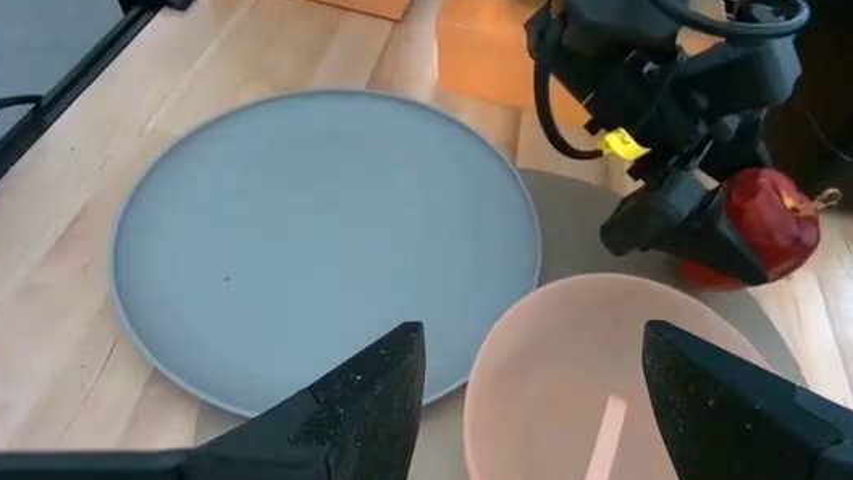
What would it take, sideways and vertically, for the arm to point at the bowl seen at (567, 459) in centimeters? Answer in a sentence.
The horizontal and vertical correction to target the bowl is 3.3 centimeters right and 15.6 centimeters down.
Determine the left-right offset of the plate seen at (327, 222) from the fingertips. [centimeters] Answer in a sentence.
The side-to-side move that centers the gripper on the plate seen at (327, 222) is 12.1 centimeters left.
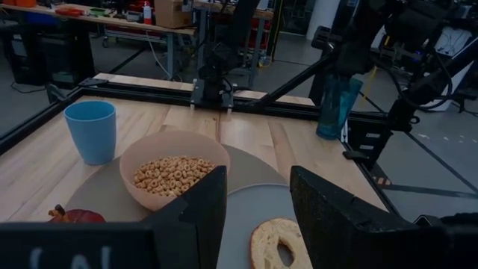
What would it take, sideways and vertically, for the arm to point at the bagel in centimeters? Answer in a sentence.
The horizontal and vertical correction to target the bagel is 4.5 centimeters right and 19.8 centimeters down.
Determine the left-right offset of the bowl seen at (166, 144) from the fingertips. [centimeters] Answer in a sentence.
The side-to-side move that centers the gripper on the bowl seen at (166, 144) is 15.1 centimeters left.
